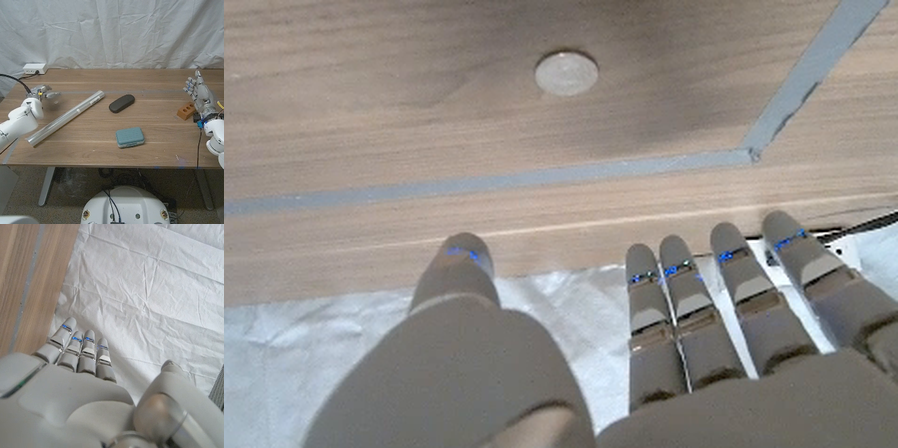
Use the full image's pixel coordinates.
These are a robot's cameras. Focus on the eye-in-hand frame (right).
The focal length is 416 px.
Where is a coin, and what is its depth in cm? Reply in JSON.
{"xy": [564, 74], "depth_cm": 15.9}
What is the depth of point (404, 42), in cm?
13.6
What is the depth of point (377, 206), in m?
0.261
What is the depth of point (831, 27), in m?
0.152
